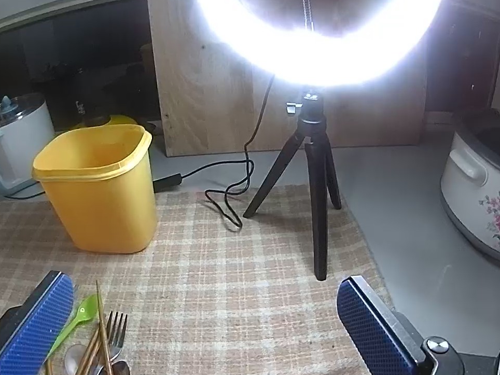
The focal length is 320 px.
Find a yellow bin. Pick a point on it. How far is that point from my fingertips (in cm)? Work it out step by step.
Where the fingertips would meet: pixel (205, 268), depth ≈ 12.9 cm
Yellow bin: pixel (95, 172), depth ≈ 32.5 cm
Ahead = object depth − fingertip depth = 32.5 − 12.9 = 19.6 cm
Right of the fingertips ≈ -11.6 cm
Down from the fingertips ≈ -4.5 cm
Total distance = √(ahead² + right² + down²) = √(19.6² + (-11.6)² + (-4.5)²) = 23.2 cm
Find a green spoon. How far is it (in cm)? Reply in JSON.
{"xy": [89, 308], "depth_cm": 33.5}
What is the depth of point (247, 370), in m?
0.266
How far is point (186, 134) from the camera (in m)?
0.602
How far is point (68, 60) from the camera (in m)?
0.640
